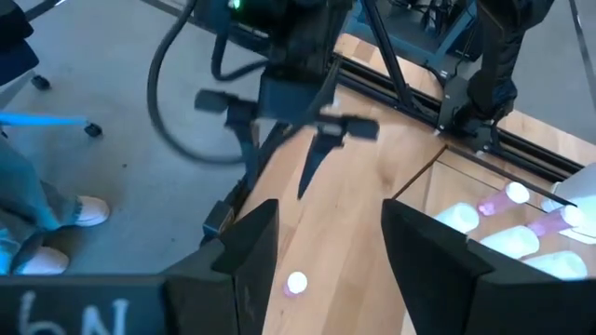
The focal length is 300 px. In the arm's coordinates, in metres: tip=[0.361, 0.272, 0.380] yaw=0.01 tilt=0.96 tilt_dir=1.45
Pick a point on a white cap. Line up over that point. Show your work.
White cap: pixel (518, 194)
Going straight down, the gripper lands at: (254, 327)
Error right in the image ≈ 0.303 m
Error up in the image ≈ 0.133 m
Image right, in the arm's axes = (cos(yaw), sin(yaw)) = (cos(0.01), sin(0.01)) = (1.000, 0.010)
Image up, in the arm's axes = (-sin(yaw), cos(yaw)) = (-0.010, 1.000)
Move = error right × image right + error up × image up = 0.303 × (1.000, 0.010) + 0.133 × (-0.010, 1.000) = (0.302, 0.136) m
New position = tip + move = (0.361, 0.272) + (0.302, 0.136) = (0.663, 0.408) m
Distance to move = √(0.302² + 0.136²) = 0.331 m
Lined up to begin with (within 0.02 m)? 0.331 ≥ 0.02, so no
